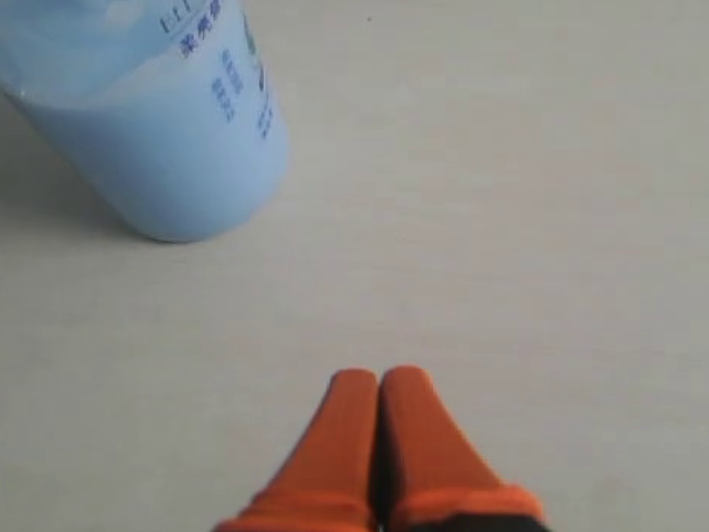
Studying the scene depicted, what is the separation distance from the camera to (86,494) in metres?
0.296

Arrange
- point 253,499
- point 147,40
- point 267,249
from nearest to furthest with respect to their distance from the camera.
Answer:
point 147,40
point 253,499
point 267,249

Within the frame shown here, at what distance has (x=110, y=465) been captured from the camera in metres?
0.299

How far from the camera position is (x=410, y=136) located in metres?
0.337

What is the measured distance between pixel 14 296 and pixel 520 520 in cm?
30.0

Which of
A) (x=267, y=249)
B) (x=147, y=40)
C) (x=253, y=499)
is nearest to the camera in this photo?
(x=147, y=40)

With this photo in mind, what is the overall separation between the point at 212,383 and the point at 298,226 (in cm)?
7.5

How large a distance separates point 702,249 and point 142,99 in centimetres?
22.3

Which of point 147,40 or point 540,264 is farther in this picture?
point 540,264

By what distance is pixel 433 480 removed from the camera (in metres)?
0.085

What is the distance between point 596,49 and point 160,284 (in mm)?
224

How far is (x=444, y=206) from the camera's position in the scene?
32.2 centimetres

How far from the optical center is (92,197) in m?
0.344

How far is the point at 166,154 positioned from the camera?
0.856 feet

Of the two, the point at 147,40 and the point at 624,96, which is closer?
the point at 147,40

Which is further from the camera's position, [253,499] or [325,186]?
[325,186]

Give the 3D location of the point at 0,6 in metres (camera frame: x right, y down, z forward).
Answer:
(-0.092, -0.067, 0.194)

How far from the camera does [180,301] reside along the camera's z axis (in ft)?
1.051

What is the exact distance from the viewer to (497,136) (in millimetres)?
332

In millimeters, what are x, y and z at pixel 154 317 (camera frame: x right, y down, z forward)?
(-84, 21, 319)

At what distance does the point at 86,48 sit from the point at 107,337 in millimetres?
145

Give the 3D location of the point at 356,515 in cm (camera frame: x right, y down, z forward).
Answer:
(0.0, 2.6, 7.9)

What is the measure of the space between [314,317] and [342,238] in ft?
0.120
